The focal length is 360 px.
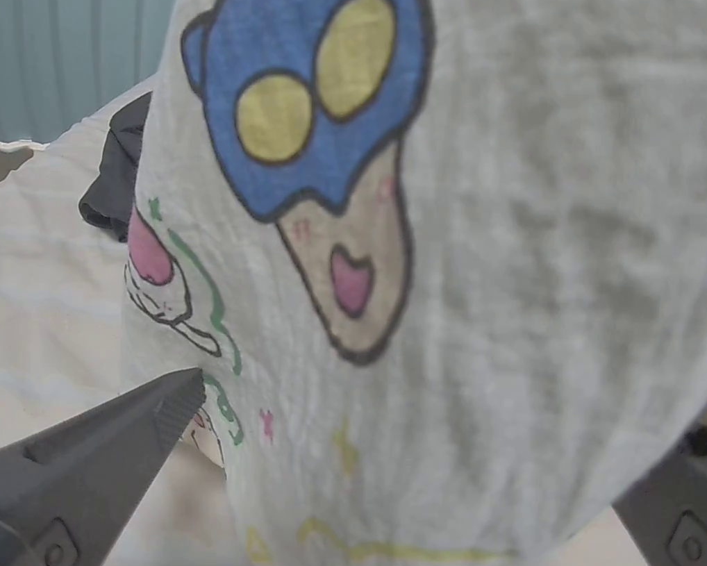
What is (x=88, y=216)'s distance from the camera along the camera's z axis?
30.2 centimetres

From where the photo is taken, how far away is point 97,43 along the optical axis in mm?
976

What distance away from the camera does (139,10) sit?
93.9 cm

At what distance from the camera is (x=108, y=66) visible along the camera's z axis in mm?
1051

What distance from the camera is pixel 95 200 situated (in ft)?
0.927

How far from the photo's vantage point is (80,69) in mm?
1027
